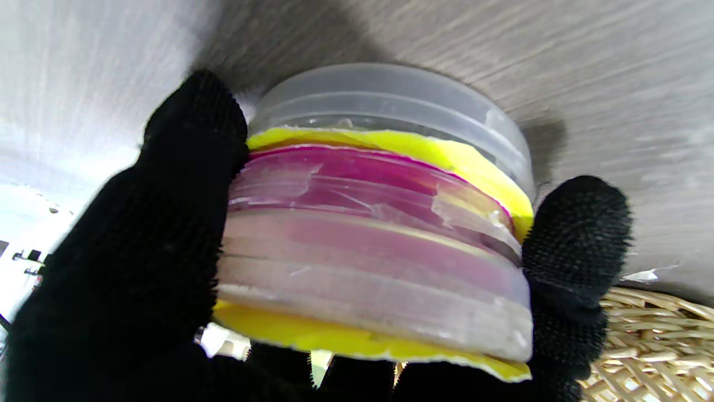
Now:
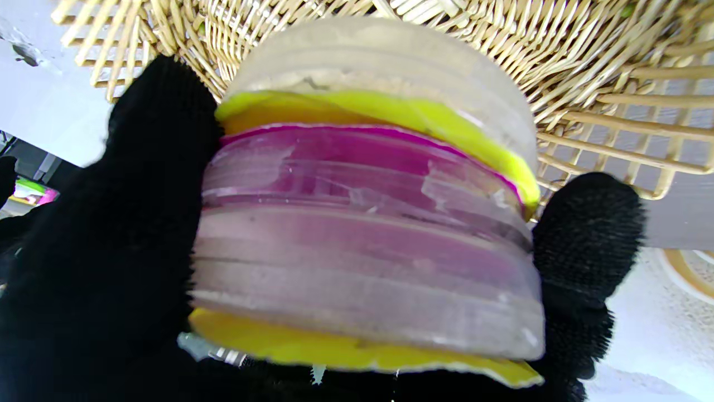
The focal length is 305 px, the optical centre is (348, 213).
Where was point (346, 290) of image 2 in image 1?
moved
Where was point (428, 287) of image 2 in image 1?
moved
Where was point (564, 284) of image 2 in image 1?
on the gripper
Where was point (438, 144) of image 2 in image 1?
moved
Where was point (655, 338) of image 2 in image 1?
out of view
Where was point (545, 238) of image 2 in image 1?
on the gripper
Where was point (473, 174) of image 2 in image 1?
moved
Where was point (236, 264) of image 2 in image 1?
moved
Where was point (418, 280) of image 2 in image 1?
moved
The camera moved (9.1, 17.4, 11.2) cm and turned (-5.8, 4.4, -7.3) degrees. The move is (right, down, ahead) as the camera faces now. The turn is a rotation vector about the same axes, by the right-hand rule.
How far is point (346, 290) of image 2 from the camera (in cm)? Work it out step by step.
Same point in image 1: it moved, so can't triangulate
Depth ≈ 5.6 cm
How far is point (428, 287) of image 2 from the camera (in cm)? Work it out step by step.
Same point in image 1: it moved, so can't triangulate
Depth ≈ 5.8 cm
